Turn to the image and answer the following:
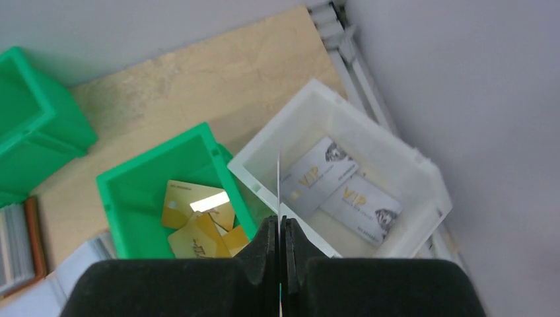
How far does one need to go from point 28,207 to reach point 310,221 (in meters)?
0.347

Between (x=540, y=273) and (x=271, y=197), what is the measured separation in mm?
216

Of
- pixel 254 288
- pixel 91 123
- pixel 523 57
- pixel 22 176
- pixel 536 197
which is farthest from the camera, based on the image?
pixel 91 123

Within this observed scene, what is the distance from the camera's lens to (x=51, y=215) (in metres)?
0.350

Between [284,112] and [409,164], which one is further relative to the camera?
[284,112]

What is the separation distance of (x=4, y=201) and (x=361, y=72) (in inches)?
18.70

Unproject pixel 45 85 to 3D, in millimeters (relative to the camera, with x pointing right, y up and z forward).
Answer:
(-279, 88, 329)

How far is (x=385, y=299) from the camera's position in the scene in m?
0.031

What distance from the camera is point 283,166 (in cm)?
33.7

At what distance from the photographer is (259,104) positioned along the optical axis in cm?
37.1

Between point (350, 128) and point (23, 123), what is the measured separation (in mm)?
437

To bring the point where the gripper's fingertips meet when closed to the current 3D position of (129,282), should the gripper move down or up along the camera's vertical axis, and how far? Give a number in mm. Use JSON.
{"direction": "up", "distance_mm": 22}

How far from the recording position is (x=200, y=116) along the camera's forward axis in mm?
373

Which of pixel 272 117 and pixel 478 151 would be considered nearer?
pixel 478 151

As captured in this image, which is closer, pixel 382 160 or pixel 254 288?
pixel 254 288

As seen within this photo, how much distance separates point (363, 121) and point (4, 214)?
0.424 metres

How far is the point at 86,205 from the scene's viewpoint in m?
0.350

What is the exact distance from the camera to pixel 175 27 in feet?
1.223

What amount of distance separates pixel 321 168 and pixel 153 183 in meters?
0.190

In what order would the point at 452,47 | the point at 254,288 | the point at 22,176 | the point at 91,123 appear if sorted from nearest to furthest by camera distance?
the point at 254,288 → the point at 452,47 → the point at 22,176 → the point at 91,123

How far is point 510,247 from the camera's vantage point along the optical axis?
0.239 m

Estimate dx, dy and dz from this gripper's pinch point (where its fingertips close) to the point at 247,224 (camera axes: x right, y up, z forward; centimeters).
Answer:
(-3.0, -1.8, 9.9)

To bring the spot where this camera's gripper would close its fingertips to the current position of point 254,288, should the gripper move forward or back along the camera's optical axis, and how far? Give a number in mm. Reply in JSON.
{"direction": "back", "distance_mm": 102}

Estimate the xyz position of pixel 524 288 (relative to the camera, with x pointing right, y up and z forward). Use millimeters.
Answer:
(201, -106, 238)

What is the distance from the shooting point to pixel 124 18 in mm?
339

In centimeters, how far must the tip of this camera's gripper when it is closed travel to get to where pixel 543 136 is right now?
17.6

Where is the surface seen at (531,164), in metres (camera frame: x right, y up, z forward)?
(0.168, -0.002, 0.192)
